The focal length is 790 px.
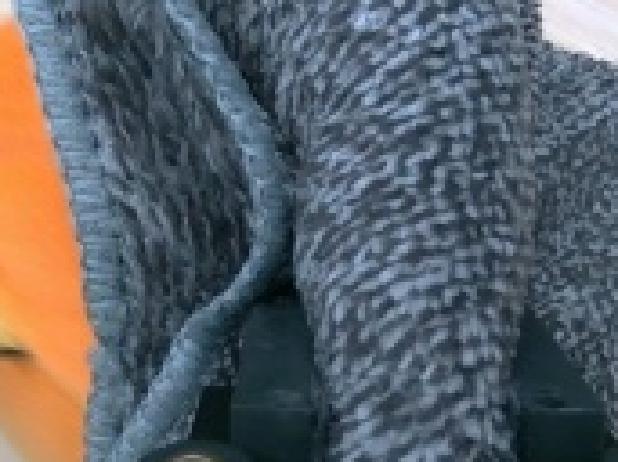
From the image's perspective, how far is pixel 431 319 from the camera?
0.075 meters

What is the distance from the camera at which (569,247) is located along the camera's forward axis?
0.349ft

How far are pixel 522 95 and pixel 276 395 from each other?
0.041 m

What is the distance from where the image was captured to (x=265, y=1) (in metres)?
0.093

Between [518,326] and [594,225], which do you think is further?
[594,225]

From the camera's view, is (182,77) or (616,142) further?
(616,142)

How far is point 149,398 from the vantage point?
90 millimetres

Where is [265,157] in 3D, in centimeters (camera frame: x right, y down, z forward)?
(-0.5, -0.8, 9.1)

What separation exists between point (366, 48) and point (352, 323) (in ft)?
0.099

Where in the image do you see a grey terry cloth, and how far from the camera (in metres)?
(402,149), 0.082 metres

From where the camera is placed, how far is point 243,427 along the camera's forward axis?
0.074 meters

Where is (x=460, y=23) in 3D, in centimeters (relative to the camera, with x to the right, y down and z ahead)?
(1.6, -2.2, 8.5)

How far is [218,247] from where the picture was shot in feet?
0.309

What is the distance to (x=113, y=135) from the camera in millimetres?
94

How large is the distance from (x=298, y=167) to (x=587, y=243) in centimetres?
4.4

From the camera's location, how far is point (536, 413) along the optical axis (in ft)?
0.238

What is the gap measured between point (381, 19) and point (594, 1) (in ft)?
0.703

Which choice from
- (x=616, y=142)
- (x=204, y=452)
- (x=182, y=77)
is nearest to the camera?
(x=204, y=452)
